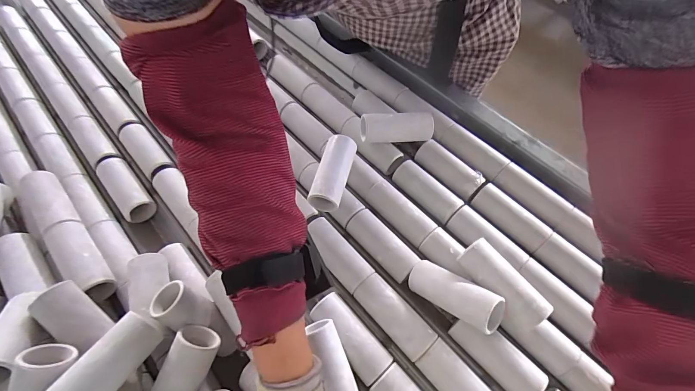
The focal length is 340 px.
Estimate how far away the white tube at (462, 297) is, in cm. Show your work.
Edges: (409, 274), (501, 320)
True size: about 11.3 cm
Size in pixels = sqrt((501 - 409)^2 + (320 - 274)^2) = 103 px
Depth = focal length * true size / size in pixels = 340 * 11.3 / 103 = 37.3 cm
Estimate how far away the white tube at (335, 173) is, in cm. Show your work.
Edges: (345, 135), (320, 211)
True size: about 10.7 cm
Size in pixels = sqrt((345 - 320)^2 + (211 - 135)^2) = 80 px
Depth = focal length * true size / size in pixels = 340 * 10.7 / 80 = 45.5 cm
